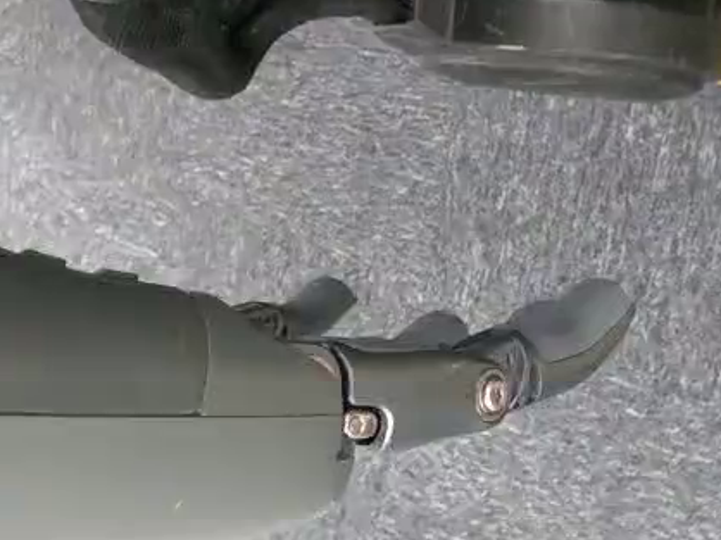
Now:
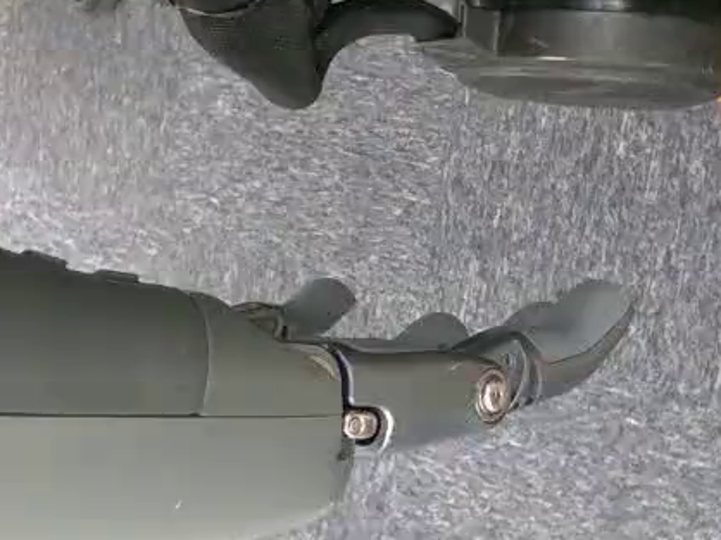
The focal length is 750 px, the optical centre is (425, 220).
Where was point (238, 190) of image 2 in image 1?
[245, 164]
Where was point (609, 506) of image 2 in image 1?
[606, 496]
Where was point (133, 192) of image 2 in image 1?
[143, 163]
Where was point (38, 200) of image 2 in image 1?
[51, 168]
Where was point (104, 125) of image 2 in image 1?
[115, 94]
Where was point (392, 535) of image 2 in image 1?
[390, 514]
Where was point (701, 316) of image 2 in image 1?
[706, 308]
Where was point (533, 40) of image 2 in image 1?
[489, 27]
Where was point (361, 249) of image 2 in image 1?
[365, 227]
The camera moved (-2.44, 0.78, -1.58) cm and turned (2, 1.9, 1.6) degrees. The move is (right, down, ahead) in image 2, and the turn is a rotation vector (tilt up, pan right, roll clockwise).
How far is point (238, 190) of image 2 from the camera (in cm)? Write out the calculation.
Match in image 1: (245, 164)
Lens distortion: small
With the camera's turn undone = (245, 164) rotated by (-2, -1.9, -1.6) degrees = (218, 195)
Shift in x = 218 − 238 = -20 px
Pixels from centre = 218 − 425 = -207 px
Depth = (focal length × move right − pixels from centre × move ahead) ÷ shift = (750 × (-2.44) − (-207) × (-1.58)) ÷ (-20) = (-1830 − 327.06) ÷ (-20) = -2157.06 ÷ (-20) = 107.9 cm
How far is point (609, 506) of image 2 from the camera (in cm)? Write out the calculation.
Match in image 1: (606, 496)
Lens distortion: small
With the camera's turn undone = (606, 496) rotated by (-2, -1.9, -1.6) degrees = (590, 519)
Shift in x = 590 − 609 = -19 px
Pixels from centre = 590 − 425 = 165 px
Depth = (focal length × move right − pixels from centre × move ahead) ÷ shift = (750 × (-2.44) − 165 × (-1.58)) ÷ (-19) = (-1830 − (-260.7)) ÷ (-19) = -1569.3 ÷ (-19) = 82.6 cm
